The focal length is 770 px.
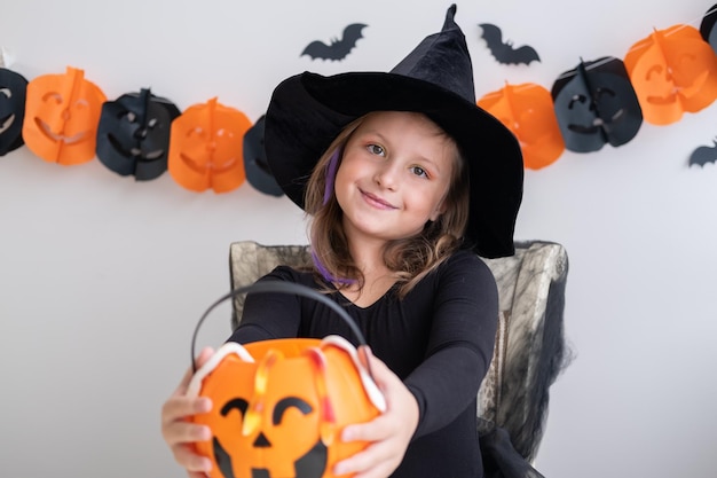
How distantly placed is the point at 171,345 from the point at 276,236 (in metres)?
0.37

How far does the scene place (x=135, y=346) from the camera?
1.79 meters

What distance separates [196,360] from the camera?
76 cm

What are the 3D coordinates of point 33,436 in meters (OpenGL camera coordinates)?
(-0.78, -0.47, -1.85)

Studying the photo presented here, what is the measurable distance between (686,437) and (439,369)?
3.37ft

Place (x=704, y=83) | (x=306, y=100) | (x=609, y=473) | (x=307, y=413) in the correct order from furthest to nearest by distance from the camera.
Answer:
(x=609, y=473), (x=704, y=83), (x=306, y=100), (x=307, y=413)

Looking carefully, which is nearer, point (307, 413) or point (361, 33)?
point (307, 413)

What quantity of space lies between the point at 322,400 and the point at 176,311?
117 cm

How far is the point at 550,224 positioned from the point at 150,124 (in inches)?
34.4

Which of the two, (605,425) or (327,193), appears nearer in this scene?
(327,193)

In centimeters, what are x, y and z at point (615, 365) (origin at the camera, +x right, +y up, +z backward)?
(55, -27, -164)

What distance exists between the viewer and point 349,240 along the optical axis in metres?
1.26

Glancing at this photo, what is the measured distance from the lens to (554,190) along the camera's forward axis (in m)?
1.59

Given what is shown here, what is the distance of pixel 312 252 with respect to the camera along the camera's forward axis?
4.14 feet

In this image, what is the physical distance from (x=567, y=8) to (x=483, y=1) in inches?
6.6

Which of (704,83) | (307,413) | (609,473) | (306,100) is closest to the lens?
(307,413)

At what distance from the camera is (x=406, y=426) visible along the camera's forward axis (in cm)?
73

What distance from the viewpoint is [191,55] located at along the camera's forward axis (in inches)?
65.9

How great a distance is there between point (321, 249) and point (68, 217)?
2.58 feet

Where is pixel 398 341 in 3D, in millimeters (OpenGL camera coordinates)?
(58, -150, -1135)

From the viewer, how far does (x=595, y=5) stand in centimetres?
153

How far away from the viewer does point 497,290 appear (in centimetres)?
118

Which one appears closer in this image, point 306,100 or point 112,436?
point 306,100
